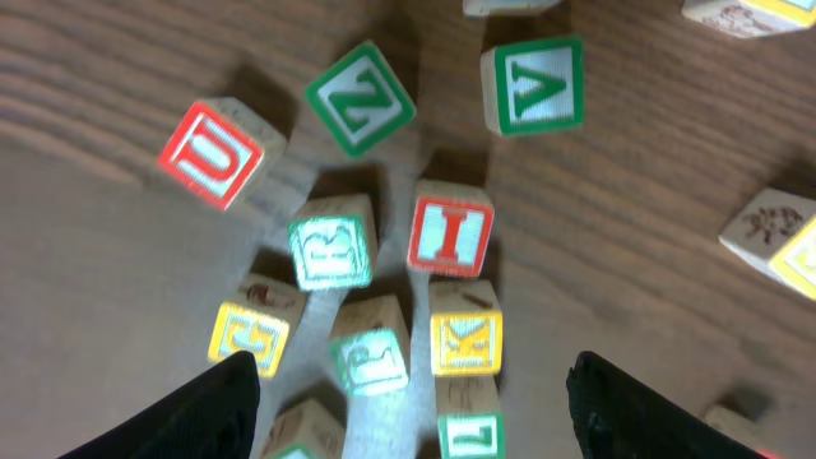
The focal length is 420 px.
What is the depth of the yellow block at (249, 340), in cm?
17.7
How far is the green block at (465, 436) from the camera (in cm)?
19.0
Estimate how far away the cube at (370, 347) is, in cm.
18.5
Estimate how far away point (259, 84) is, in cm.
17.1
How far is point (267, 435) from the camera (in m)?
0.229
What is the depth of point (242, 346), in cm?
17.5
